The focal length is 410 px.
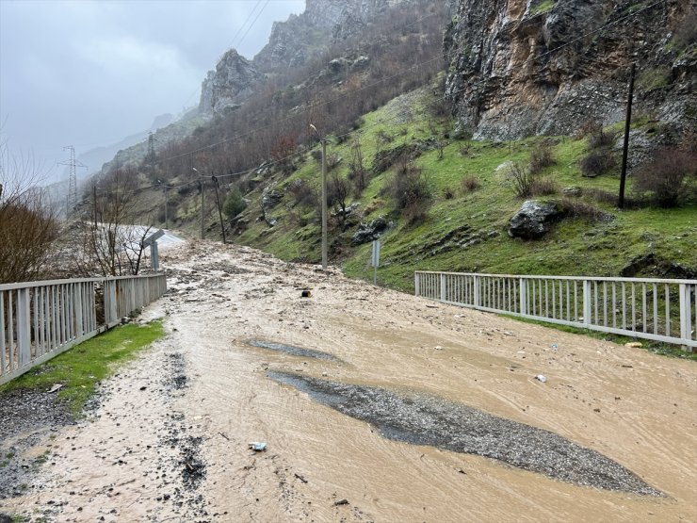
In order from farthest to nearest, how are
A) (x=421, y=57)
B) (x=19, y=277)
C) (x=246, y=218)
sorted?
(x=421, y=57)
(x=246, y=218)
(x=19, y=277)

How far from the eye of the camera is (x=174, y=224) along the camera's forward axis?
66.2 metres

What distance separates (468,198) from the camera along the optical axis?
22.3 metres

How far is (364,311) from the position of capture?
11.3 m

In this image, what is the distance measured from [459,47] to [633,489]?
43880 millimetres

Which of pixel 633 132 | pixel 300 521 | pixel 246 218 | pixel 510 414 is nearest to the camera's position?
pixel 300 521

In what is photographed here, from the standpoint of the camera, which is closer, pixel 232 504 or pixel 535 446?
pixel 232 504

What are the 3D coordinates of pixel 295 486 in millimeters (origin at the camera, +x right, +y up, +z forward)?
(-389, -1647, 2996)

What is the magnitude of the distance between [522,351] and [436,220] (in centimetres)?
1508

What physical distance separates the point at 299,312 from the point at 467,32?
124 ft

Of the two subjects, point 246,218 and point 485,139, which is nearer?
point 485,139

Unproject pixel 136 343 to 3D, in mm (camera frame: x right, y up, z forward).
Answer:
(-3779, -1458, 7285)

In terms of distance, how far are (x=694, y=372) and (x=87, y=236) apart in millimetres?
14946

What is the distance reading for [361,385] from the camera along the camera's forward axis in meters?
5.30

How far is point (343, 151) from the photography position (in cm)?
4544

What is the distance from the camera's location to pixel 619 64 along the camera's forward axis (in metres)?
25.8

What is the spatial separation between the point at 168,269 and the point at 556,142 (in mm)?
24152

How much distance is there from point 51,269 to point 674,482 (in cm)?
1137

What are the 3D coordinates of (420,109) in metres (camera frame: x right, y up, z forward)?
(8.03, 16.91, 45.66)

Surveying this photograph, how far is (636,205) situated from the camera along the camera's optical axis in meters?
15.7

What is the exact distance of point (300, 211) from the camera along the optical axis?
38344 millimetres

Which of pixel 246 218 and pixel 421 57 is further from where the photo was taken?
pixel 421 57

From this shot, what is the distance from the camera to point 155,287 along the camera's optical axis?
45.5 feet
